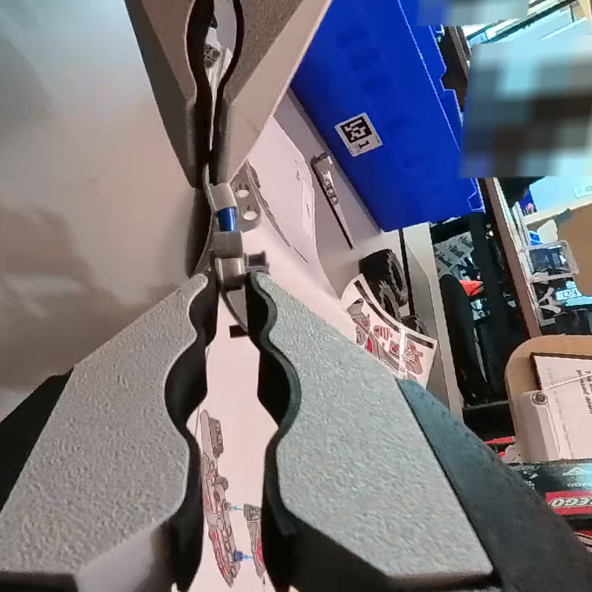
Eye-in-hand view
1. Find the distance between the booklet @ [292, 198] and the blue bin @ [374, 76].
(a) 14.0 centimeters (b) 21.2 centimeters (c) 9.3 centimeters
a
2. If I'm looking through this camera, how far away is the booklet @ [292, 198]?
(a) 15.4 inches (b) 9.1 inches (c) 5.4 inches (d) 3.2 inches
a
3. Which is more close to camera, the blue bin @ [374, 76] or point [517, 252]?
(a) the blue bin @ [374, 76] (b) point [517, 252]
a
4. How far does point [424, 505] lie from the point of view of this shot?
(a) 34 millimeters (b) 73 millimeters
b
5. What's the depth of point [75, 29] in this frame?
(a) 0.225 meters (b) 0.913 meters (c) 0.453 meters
a
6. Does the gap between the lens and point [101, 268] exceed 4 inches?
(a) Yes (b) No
a
